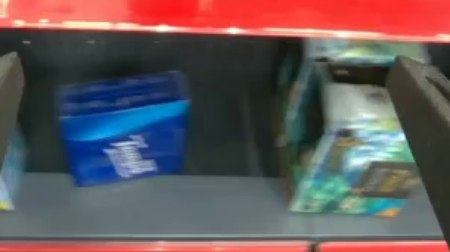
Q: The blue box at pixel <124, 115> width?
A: 14.5 cm.
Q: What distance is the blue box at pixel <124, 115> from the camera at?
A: 55.6 cm.
